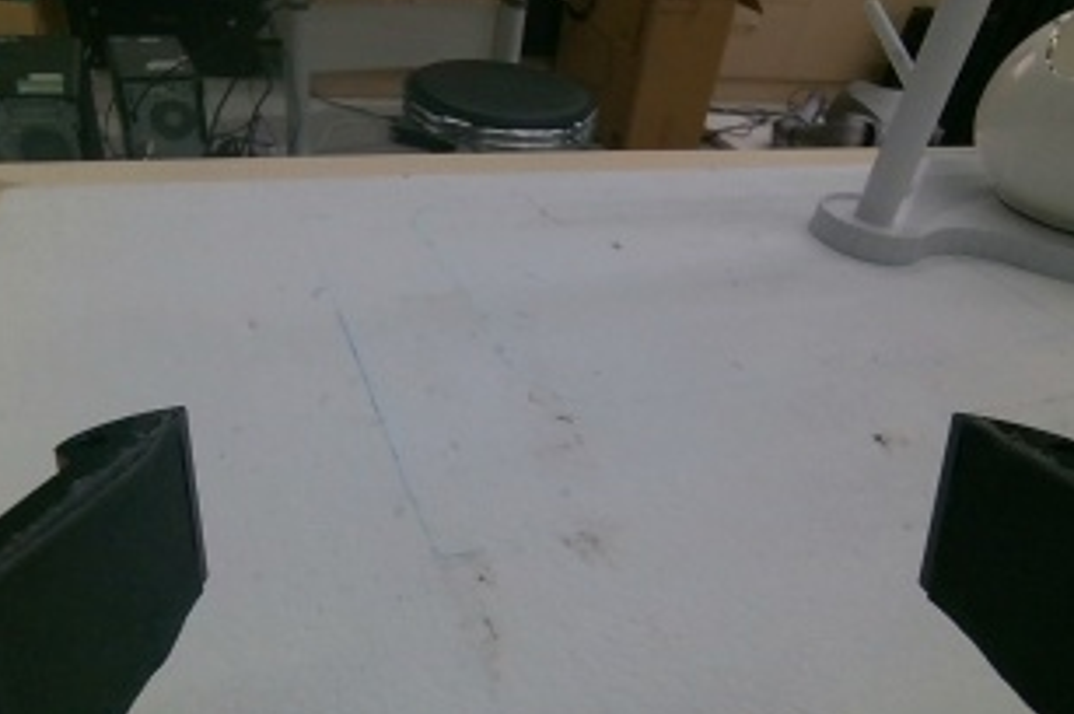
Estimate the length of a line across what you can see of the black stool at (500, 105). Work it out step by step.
Real size ~ 30.1 cm
Endpoints: (404, 105), (592, 105)
Size in the image = 592 - 404 = 188 px
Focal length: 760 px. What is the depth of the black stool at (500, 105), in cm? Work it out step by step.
Distance from the camera = focal length * real size / size in the image = 760 * 30.1 / 188 = 121.7 cm
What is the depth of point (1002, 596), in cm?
7.7
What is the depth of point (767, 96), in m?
2.967
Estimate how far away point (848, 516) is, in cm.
23.5
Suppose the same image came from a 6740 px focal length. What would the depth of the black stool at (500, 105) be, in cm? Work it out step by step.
Distance from the camera = focal length * real size / size in the image = 6740 * 30.1 / 188 = 1079.1 cm
